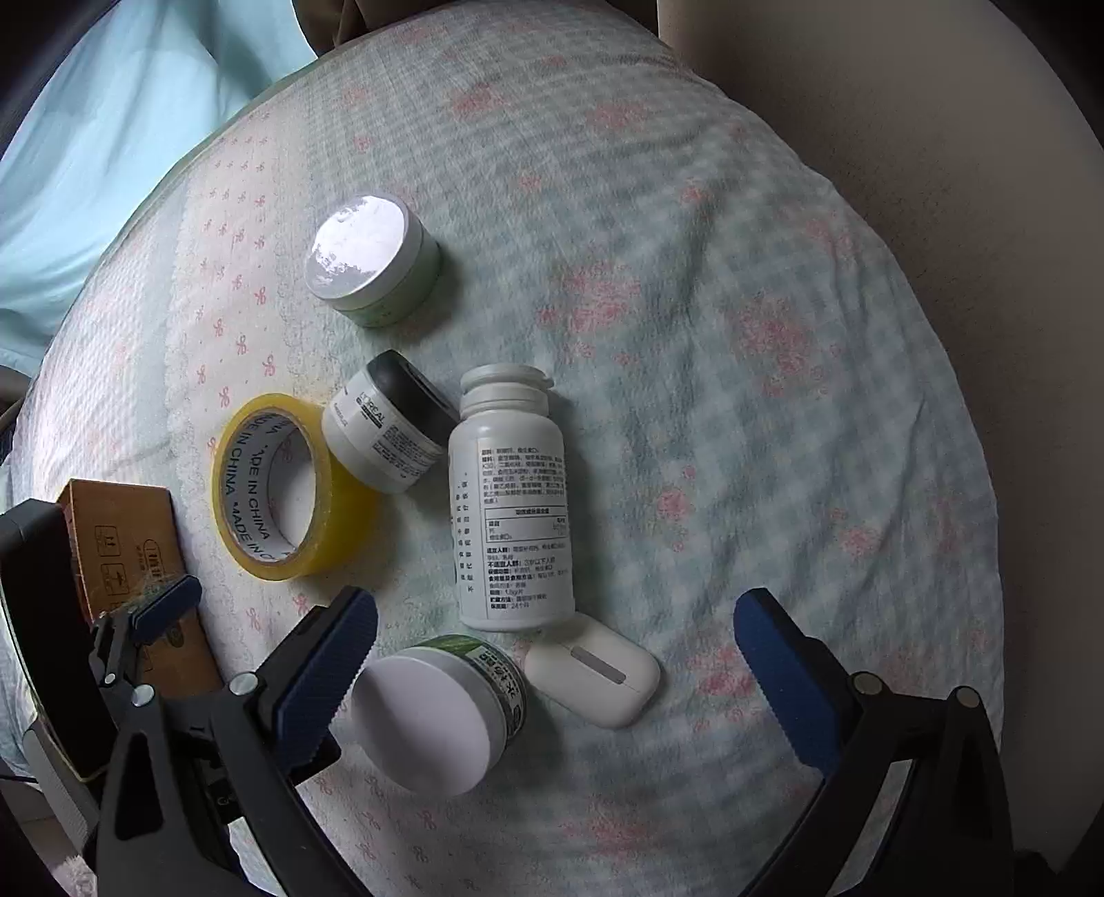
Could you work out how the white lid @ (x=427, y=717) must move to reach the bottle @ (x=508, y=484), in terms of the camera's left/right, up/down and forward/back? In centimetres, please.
3.4 cm to the right, then 9.4 cm up, then 1.3 cm forward

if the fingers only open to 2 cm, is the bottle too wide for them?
Yep

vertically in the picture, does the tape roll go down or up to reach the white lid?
Down

